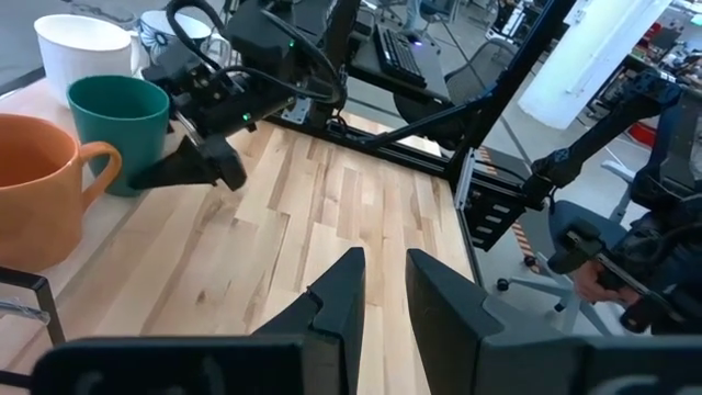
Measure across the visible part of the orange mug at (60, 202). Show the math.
Physical span ≈ 10.8 cm
Opposite edges: (60, 127), (60, 261)
Span in the image = 261 − 127 = 134 px
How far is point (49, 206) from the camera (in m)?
0.25
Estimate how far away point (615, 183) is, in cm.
321.3
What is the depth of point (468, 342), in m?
0.06
